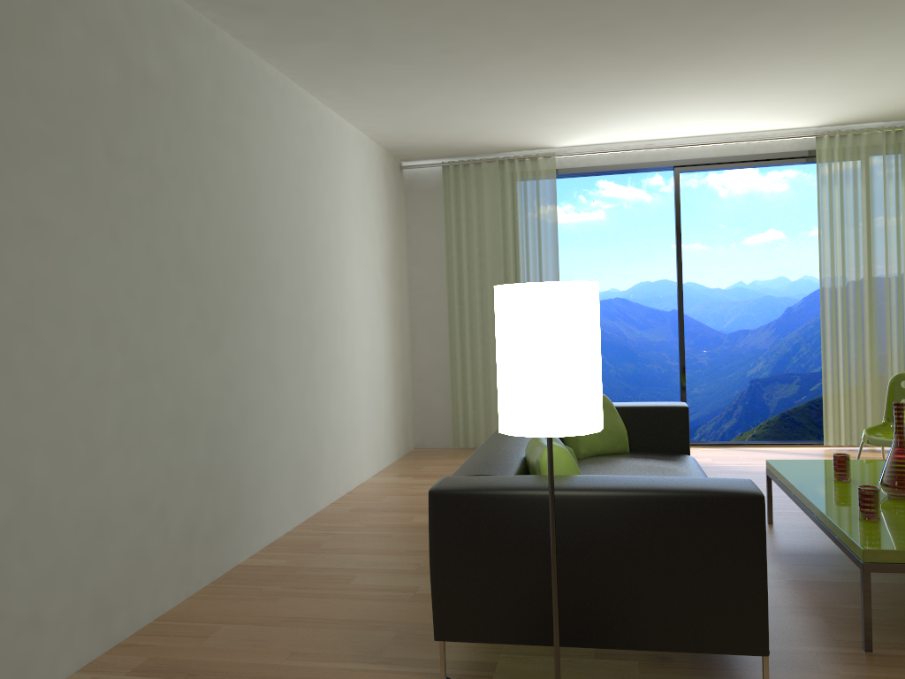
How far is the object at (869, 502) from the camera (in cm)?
298.9
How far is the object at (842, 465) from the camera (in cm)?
368.3
